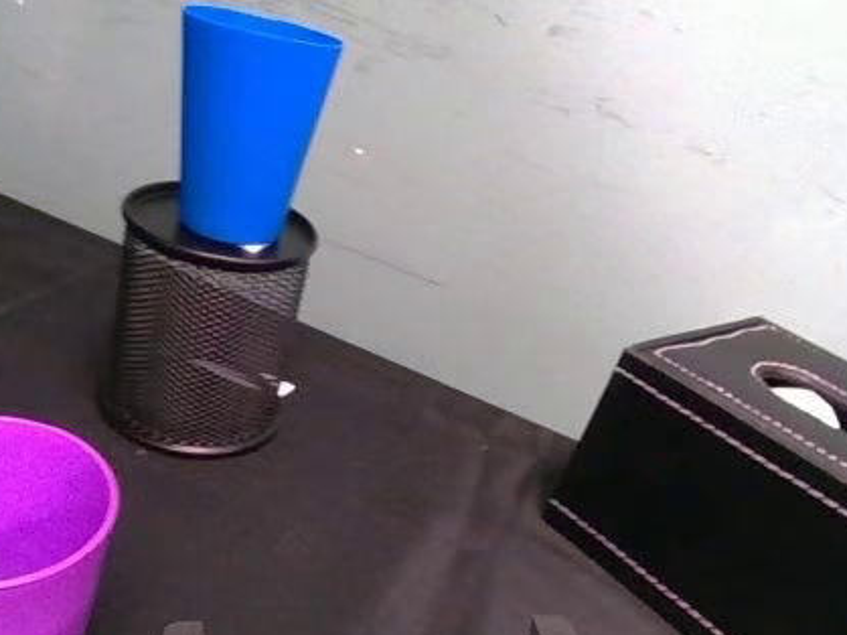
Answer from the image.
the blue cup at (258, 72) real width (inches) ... 2.0
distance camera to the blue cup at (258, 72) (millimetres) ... 288
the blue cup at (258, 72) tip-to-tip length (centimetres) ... 9.6
